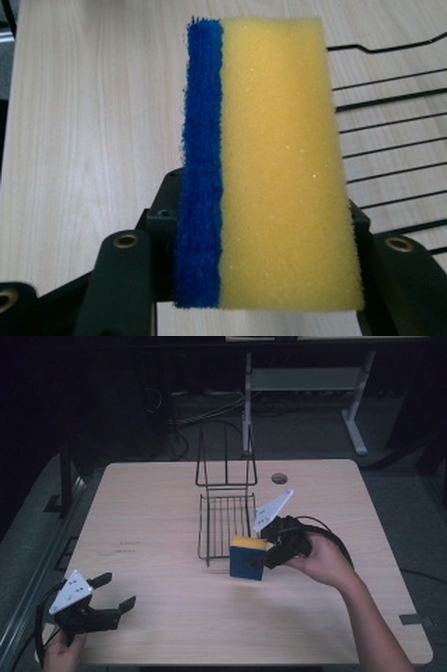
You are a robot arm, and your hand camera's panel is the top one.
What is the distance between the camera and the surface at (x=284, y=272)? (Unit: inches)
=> 2.5 in.
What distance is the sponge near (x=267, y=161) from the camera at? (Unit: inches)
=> 2.7 in.
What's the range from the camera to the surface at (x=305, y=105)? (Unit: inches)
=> 2.9 in.
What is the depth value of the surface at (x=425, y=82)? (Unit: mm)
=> 271 mm.
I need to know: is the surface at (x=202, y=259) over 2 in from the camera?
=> Yes.
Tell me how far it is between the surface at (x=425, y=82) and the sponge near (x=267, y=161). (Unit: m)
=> 0.273 m.
